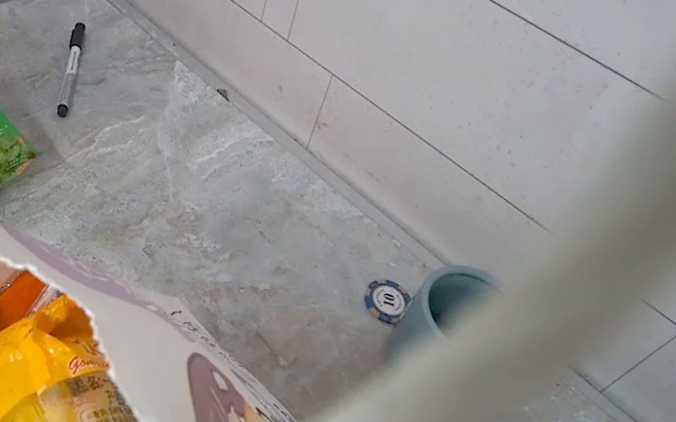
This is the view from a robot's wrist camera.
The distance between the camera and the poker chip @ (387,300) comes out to 502 millimeters.
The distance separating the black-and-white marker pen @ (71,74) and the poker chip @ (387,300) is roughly 381 millimeters.
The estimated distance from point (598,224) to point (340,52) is 251 millimeters.
